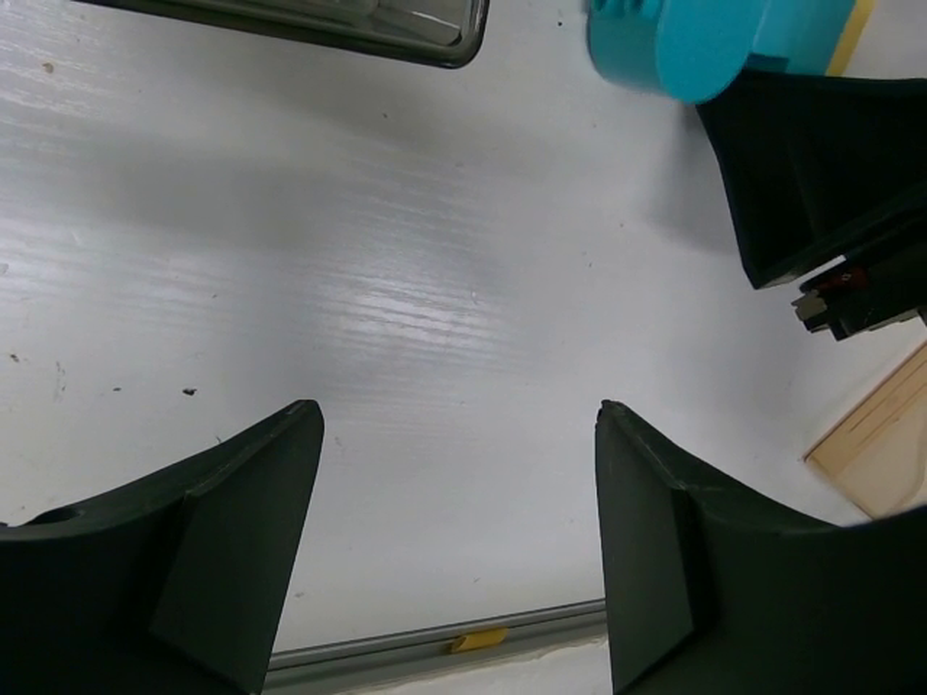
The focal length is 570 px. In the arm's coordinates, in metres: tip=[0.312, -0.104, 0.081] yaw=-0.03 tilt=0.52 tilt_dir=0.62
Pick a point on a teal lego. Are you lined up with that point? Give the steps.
Teal lego: pixel (695, 44)
Where the gripper would land: (365, 301)
Offset right in the image ~ 0.094 m
Offset up in the image ~ 0.083 m
Image right, in the arm's axes = (cos(yaw), sin(yaw)) = (cos(-0.03), sin(-0.03)) = (1.000, -0.030)
Image up, in the arm's axes = (-sin(yaw), cos(yaw)) = (0.030, 1.000)
Move = offset right * image right + offset up * image up = 0.094 * (1.000, -0.030) + 0.083 * (0.030, 1.000) = (0.096, 0.080) m
Target = tip + move = (0.312, -0.104) + (0.096, 0.080) = (0.408, -0.024) m
Length of the move = sqrt(0.096**2 + 0.080**2) = 0.125 m
Lined up (within 0.02 m)? 0.125 >= 0.02, so no
